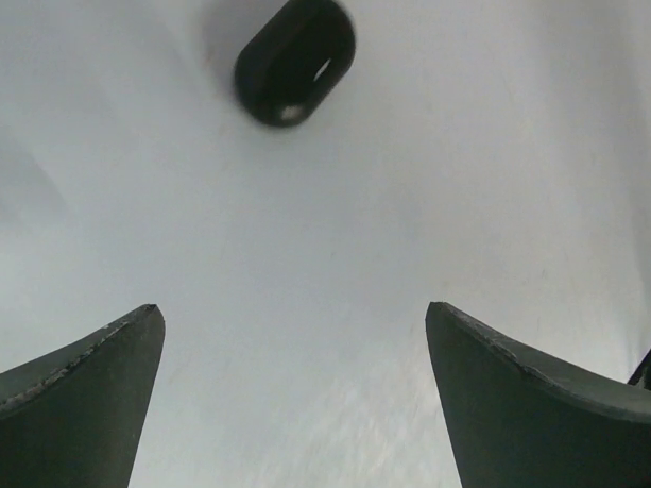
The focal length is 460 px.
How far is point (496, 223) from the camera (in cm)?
30.1
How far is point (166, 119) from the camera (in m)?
0.182
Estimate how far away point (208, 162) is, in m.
0.193
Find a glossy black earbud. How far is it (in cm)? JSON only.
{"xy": [293, 63], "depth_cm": 18.5}
